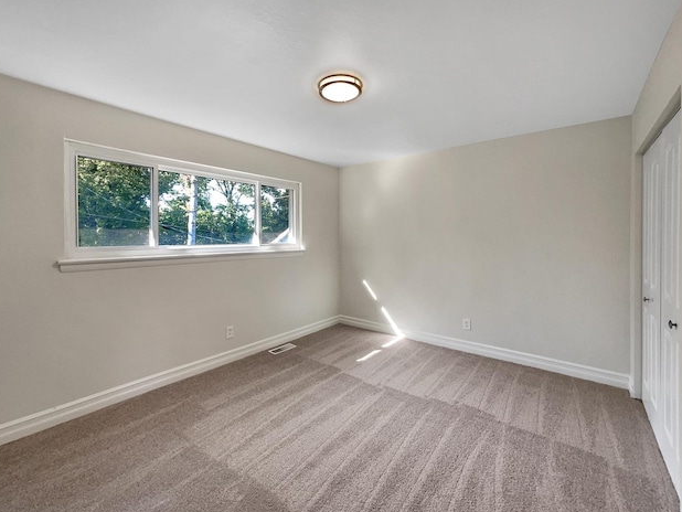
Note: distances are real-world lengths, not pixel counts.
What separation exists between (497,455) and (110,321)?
2.91m

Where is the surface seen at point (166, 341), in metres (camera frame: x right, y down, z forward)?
(-1.58, 0.77, 2.66)

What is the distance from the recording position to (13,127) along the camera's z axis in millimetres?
1896

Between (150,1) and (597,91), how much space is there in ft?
9.14

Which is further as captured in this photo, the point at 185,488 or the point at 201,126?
the point at 201,126

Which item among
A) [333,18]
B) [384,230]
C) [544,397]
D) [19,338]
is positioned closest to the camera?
[333,18]

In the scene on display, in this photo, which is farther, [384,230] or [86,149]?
[384,230]

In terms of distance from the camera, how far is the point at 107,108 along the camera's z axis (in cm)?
228

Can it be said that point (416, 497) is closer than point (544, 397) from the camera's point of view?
Yes

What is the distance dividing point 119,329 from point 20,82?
1832 mm

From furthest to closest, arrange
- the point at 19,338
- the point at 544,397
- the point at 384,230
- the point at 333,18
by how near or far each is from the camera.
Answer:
the point at 384,230, the point at 544,397, the point at 19,338, the point at 333,18

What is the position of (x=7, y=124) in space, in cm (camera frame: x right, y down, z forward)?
(-215, -85, 187)

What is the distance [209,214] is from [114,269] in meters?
1.01

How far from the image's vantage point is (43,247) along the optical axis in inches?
80.0

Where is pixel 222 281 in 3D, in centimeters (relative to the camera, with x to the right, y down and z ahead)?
(-124, 27, 308)

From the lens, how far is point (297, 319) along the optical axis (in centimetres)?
392

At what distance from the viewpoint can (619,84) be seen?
2029 mm

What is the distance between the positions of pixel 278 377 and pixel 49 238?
81.9 inches

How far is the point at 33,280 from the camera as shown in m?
1.99

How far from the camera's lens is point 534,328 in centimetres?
302

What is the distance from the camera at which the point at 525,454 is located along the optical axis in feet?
6.06

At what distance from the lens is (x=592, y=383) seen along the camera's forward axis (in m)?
2.70

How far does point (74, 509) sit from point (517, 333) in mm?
3579
